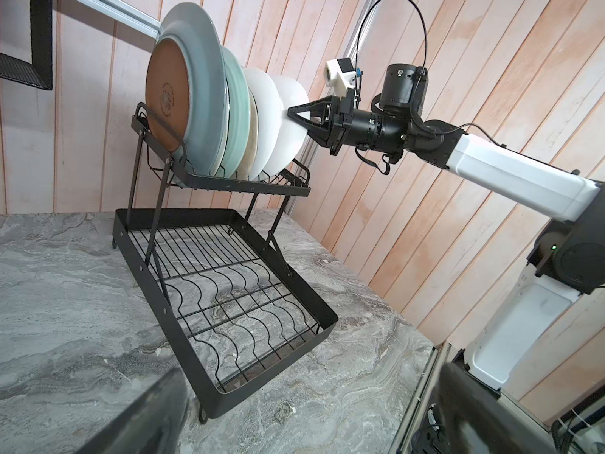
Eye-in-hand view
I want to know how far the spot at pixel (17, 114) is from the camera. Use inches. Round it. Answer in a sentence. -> The depth at the spot at pixel (17, 114) is 18 in.
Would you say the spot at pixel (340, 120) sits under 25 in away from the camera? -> yes
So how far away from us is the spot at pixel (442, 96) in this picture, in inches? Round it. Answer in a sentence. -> The depth of the spot at pixel (442, 96) is 29 in.
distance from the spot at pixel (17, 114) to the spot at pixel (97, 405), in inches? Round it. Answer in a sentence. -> Measured in 3D, the distance from the spot at pixel (17, 114) to the spot at pixel (97, 405) is 19 in.
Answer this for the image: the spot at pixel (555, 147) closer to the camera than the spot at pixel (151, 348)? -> no
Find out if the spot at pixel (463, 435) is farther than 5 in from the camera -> no
